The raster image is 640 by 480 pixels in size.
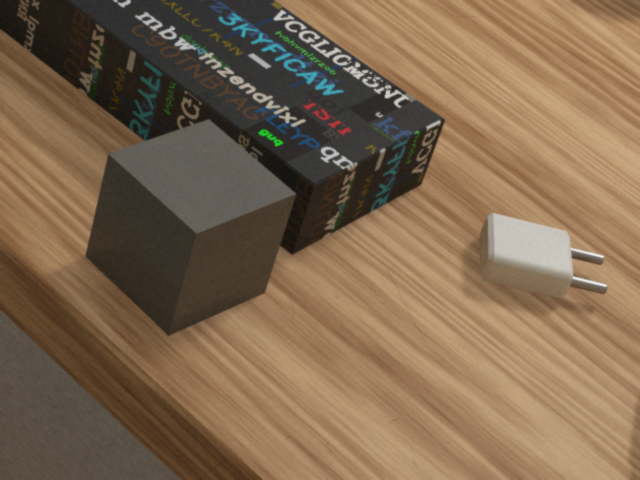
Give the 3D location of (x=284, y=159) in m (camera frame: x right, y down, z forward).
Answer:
(-0.014, -0.031, 0.650)

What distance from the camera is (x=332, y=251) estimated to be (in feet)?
2.208

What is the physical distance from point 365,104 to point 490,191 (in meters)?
0.076

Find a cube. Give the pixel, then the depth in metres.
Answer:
(188, 225), 0.584 metres

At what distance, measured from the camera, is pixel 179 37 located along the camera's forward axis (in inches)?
27.44

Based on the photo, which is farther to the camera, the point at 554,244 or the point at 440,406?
the point at 554,244

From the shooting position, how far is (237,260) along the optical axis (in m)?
0.613

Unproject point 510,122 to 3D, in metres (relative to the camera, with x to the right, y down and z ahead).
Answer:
(0.088, -0.054, 0.781)

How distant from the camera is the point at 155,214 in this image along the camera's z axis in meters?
0.594

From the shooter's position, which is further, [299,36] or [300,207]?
[299,36]

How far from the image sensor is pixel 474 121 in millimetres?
773

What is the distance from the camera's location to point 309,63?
0.707 m

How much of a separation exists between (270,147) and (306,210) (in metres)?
0.028

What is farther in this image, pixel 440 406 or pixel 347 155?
pixel 347 155

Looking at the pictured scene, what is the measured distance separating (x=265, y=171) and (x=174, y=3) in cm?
12.9

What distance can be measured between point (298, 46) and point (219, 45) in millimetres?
36

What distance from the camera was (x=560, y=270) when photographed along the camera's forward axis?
2.224 ft

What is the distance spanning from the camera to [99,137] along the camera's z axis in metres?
0.691
